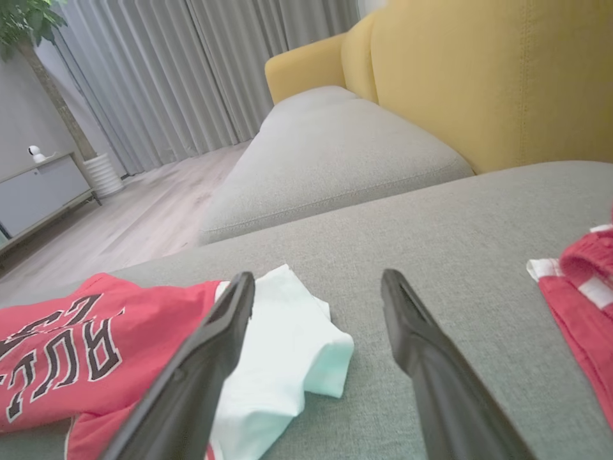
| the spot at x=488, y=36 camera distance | 1.6ft |
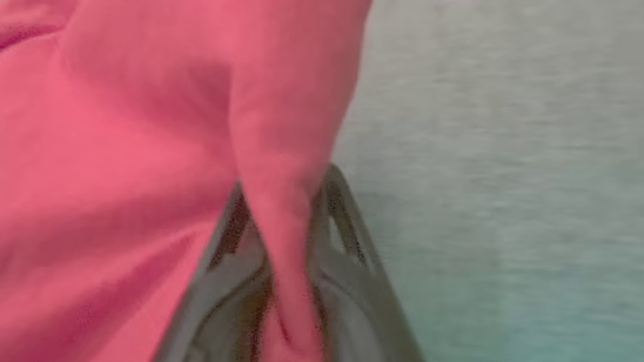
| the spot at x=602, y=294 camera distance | 0.4ft |
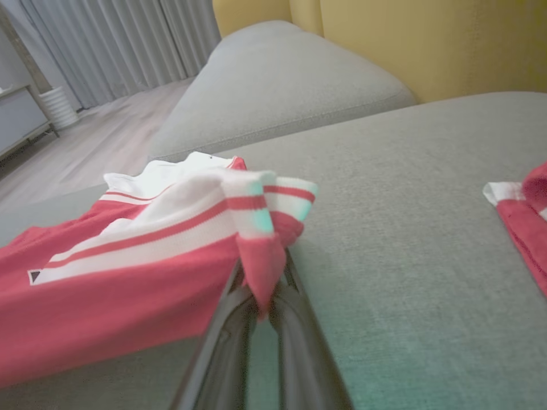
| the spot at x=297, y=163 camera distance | 1.0ft |
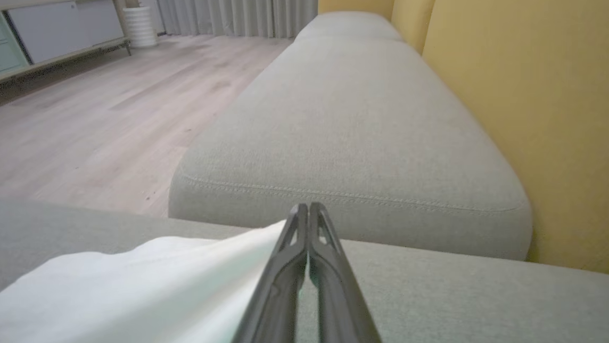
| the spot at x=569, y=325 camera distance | 0.6ft |
